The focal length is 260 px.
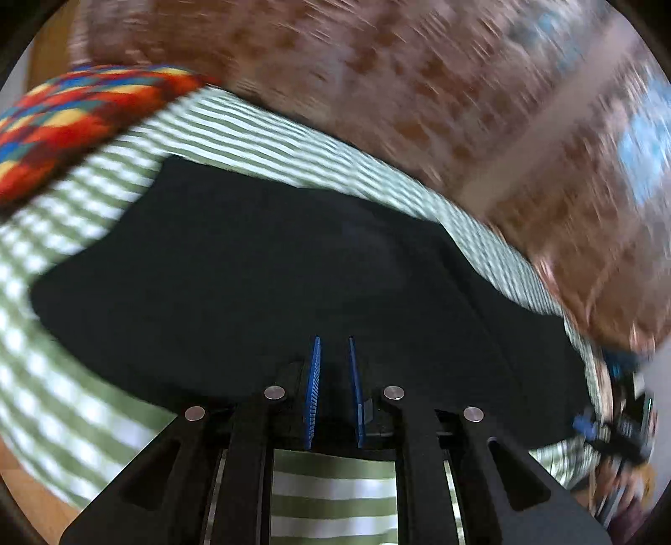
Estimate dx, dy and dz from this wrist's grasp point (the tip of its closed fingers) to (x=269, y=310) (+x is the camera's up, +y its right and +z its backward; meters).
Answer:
(0.018, -0.037, -0.012)

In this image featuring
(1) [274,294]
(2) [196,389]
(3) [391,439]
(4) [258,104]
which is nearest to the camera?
(3) [391,439]

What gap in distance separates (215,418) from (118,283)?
0.136 metres

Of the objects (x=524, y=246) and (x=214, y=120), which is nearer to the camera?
(x=214, y=120)

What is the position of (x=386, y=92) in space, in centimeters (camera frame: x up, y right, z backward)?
(30.7, 8.2, -33.6)

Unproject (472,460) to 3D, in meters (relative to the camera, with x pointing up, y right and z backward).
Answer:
(-0.044, 0.033, -0.045)

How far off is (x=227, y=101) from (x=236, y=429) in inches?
19.16

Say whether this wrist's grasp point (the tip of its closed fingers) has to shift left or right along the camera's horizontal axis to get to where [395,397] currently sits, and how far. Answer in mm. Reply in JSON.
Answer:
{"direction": "right", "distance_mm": 18}

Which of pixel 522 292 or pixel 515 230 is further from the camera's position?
pixel 515 230

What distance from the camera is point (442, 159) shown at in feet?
1.416

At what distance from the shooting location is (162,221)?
170mm

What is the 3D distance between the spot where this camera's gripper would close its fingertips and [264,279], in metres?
0.060

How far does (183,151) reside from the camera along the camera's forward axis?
0.239 m

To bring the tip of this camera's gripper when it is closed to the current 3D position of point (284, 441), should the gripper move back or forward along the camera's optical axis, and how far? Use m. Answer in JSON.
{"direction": "back", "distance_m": 0.074}

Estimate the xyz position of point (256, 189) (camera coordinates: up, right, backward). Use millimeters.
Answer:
(77, -67, -201)

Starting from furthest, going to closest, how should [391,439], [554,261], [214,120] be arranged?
1. [554,261]
2. [214,120]
3. [391,439]

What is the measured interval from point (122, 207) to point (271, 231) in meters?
0.149

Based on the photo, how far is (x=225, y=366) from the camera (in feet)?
0.379

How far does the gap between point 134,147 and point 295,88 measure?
282 millimetres

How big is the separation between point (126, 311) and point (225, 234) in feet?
0.281

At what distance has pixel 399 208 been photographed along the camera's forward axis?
13.73 inches

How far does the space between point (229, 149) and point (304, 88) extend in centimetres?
19.4

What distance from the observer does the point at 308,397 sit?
72mm

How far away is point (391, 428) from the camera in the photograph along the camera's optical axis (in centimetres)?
6.2

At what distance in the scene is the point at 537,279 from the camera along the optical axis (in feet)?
1.690

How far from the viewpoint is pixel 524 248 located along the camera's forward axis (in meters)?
0.546

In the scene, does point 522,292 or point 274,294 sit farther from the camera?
point 522,292
